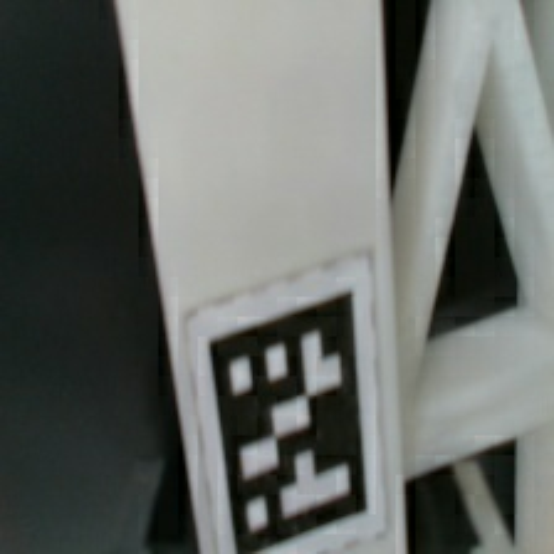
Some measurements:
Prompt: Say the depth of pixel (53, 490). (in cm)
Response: Pixel (53, 490) sits about 8.4 cm away.

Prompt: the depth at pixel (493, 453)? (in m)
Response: Maybe 0.095 m.

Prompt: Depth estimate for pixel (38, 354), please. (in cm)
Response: About 7.9 cm from the camera.

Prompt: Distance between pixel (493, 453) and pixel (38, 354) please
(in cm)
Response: The distance is about 10.3 cm.

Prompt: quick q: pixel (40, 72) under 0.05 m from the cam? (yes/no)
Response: No.

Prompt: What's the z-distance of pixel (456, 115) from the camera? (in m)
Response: Roughly 0.066 m from the viewpoint.

